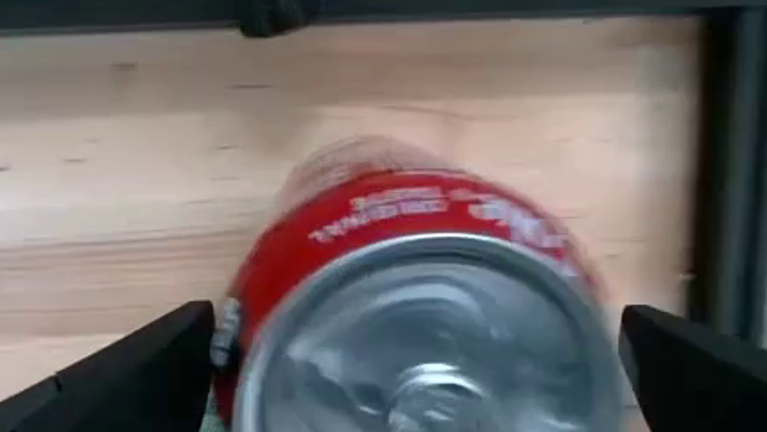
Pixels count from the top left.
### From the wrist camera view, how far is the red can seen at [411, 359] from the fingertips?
Roughly 2.1cm

